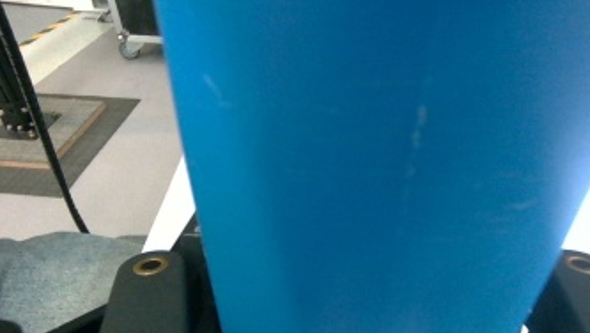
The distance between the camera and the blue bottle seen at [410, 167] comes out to four centimetres.
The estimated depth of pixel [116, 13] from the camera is two hundred six centimetres.
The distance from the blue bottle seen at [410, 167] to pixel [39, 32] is two hundred eighty-one centimetres.
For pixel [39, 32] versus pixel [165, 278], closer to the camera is pixel [165, 278].
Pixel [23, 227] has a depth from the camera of one hundred thirteen centimetres.
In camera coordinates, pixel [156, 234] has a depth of twenty-three centimetres.
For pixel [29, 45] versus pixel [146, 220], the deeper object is pixel [29, 45].
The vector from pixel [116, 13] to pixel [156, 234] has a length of two hundred eighteen centimetres.
